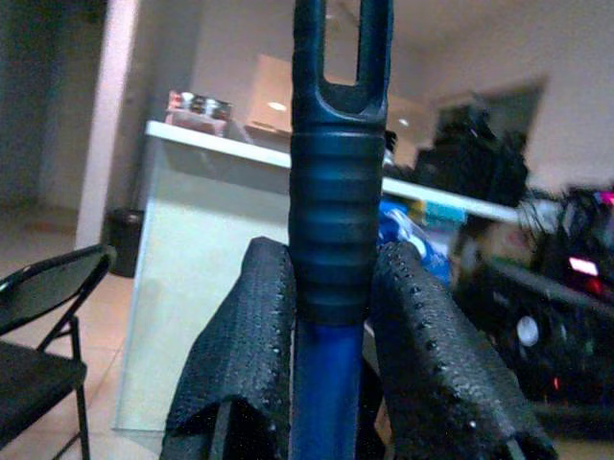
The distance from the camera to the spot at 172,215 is 46.2 in.
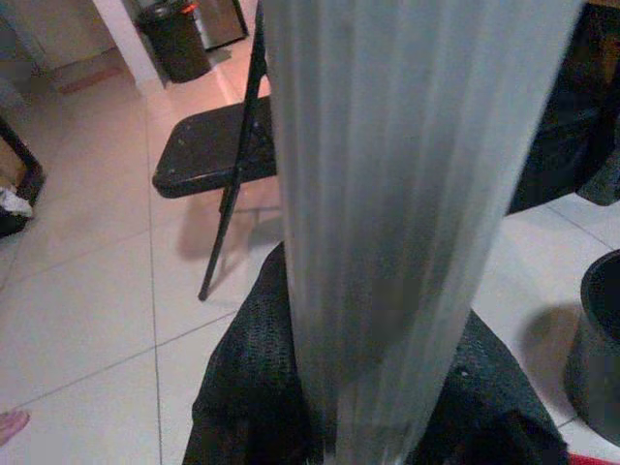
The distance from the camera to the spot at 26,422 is 36.0 in.
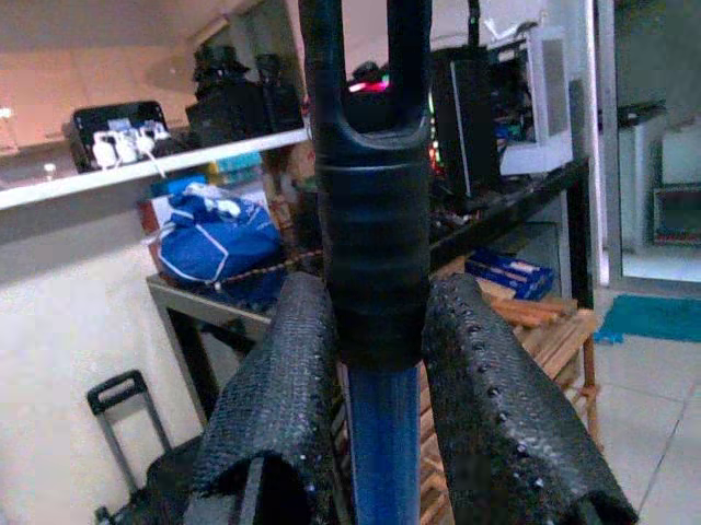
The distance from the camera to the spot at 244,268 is 41.1 in.
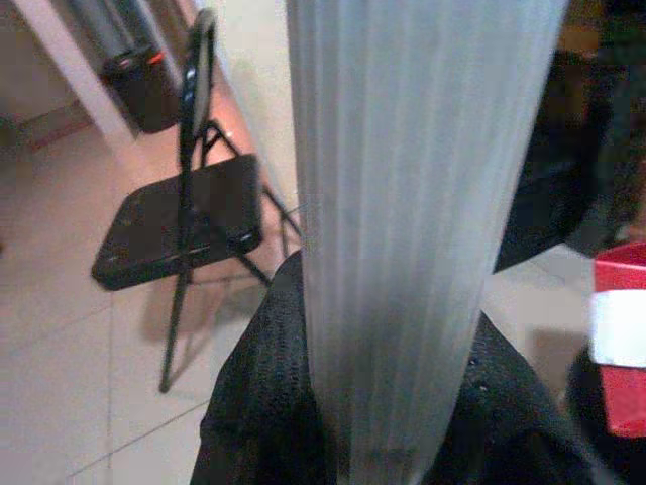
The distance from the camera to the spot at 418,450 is 2.4 in.
